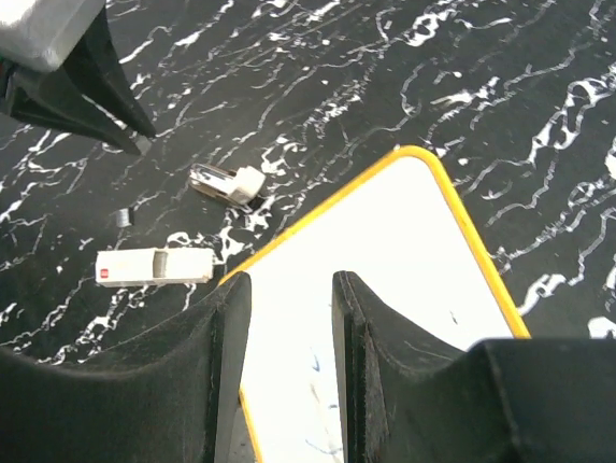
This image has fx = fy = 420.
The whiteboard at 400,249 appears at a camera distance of 23.1 cm.
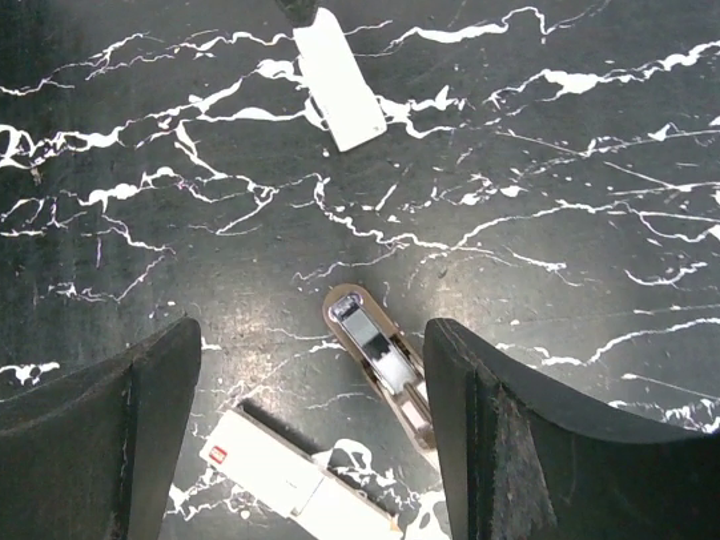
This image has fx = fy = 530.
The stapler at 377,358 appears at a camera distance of 26.1 cm.
